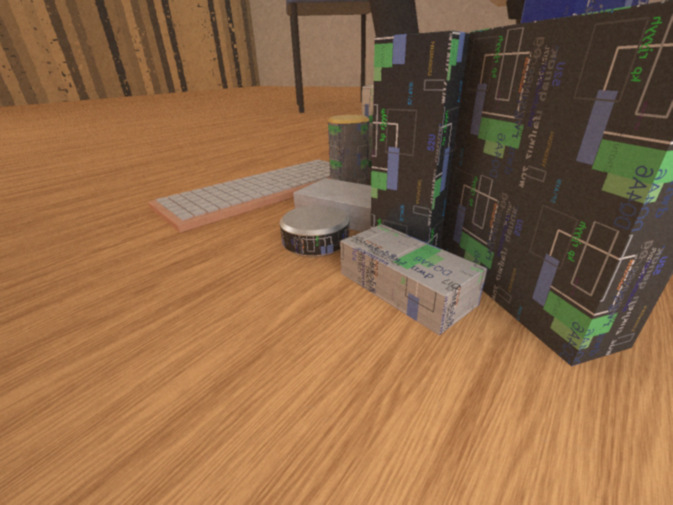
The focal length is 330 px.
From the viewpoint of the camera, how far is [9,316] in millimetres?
309

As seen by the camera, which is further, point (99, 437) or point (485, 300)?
point (485, 300)

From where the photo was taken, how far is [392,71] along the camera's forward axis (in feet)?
0.965

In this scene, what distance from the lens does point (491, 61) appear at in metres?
0.263

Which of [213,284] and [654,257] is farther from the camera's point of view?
[213,284]

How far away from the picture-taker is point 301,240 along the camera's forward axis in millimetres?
375

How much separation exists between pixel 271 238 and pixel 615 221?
1.133 ft

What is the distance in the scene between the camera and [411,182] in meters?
0.327

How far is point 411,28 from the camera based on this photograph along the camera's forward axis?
2.041 feet

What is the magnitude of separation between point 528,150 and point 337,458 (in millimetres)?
243

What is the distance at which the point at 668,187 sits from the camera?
0.178 metres

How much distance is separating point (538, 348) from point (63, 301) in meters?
0.430

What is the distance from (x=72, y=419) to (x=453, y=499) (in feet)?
0.772

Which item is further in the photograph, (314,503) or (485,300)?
(485,300)

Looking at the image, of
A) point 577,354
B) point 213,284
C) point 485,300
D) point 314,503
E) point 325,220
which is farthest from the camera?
point 325,220

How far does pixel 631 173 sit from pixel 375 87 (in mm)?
210

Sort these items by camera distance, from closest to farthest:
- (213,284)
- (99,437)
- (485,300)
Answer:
(99,437), (485,300), (213,284)

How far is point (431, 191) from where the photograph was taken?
0.318m

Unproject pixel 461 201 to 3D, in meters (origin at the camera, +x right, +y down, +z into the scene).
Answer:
(0.124, -0.050, 0.330)

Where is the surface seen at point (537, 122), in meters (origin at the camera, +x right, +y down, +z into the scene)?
(0.141, -0.091, 0.232)

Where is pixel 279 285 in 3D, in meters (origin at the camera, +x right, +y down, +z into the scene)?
(-0.058, 0.034, 0.340)

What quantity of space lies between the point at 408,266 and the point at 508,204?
9.4 cm

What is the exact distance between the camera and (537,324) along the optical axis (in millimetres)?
263
